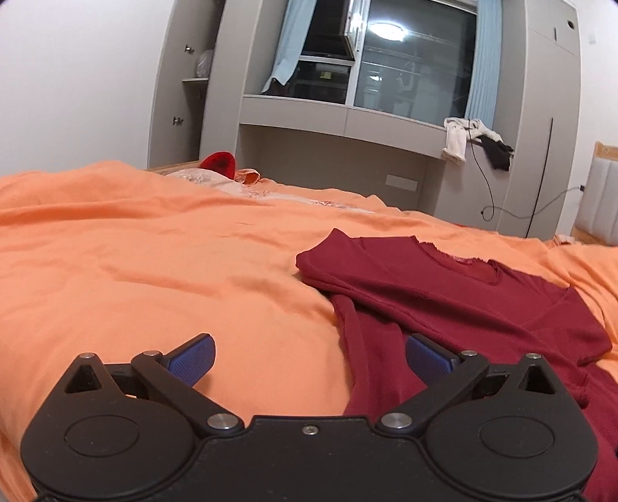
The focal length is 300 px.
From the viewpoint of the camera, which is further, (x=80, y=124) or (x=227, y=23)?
(x=227, y=23)

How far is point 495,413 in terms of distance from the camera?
0.165 feet

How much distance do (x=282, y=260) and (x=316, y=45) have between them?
2.556 metres

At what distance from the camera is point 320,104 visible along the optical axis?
67.77 inches

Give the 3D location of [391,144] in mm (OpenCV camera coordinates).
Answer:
(510, -669, 1719)

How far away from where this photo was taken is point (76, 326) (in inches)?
5.75

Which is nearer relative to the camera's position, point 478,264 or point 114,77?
point 478,264

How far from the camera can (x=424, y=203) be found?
209.2 centimetres

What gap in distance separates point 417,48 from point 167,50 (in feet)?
7.005

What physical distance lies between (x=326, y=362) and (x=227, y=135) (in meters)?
1.980

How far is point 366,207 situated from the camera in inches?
47.23

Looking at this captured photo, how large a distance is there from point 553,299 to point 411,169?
2.019 meters

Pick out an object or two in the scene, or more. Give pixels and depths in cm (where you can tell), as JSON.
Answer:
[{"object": "orange bedspread", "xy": [128, 269], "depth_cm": 26.6}, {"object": "cable", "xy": [492, 197]}, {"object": "red shirt", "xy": [445, 292]}, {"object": "patterned cloth", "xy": [212, 179]}]

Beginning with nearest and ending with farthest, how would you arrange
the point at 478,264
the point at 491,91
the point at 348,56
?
the point at 478,264
the point at 491,91
the point at 348,56

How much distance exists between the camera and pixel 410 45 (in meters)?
2.147

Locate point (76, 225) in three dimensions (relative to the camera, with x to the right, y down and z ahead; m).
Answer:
(-0.343, -0.042, 0.335)

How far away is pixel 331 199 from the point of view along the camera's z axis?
3.978 feet

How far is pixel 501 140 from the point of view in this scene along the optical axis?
158.2 centimetres
